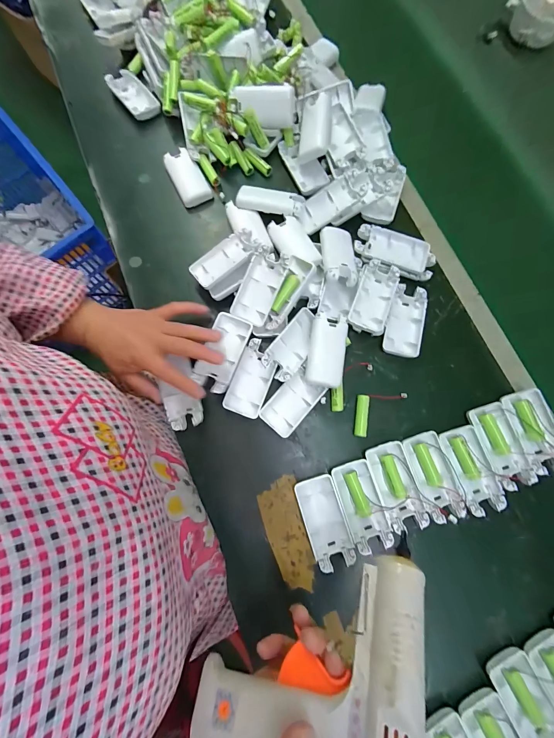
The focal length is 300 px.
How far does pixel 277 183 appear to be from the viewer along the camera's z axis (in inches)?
17.16

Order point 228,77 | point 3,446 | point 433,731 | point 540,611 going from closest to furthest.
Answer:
point 3,446
point 433,731
point 540,611
point 228,77

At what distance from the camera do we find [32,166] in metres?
1.129

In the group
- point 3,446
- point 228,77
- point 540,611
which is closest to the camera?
point 3,446

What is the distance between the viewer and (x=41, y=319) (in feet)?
1.047

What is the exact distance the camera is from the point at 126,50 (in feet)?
1.570

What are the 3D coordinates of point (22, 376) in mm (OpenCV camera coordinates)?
(-169, 5, 196)

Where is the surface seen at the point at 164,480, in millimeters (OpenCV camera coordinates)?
(-103, 102, 269)

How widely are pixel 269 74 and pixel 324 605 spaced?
0.677 metres

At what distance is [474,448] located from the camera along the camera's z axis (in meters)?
0.347

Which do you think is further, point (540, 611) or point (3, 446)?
point (540, 611)

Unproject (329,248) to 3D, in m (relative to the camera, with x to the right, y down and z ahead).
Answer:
(0.069, -0.158, 0.387)

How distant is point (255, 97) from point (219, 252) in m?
0.224

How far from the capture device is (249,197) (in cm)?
40.8

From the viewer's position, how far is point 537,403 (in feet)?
1.152

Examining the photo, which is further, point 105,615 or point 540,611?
point 540,611

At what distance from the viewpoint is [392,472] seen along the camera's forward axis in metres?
0.341

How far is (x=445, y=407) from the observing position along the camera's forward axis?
1.193 ft

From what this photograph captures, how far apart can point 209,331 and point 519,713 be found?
1.658ft

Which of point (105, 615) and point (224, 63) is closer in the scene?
point (105, 615)

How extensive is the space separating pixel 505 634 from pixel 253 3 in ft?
2.975

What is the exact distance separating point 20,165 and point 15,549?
60.88 inches

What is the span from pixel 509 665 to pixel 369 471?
22.7cm
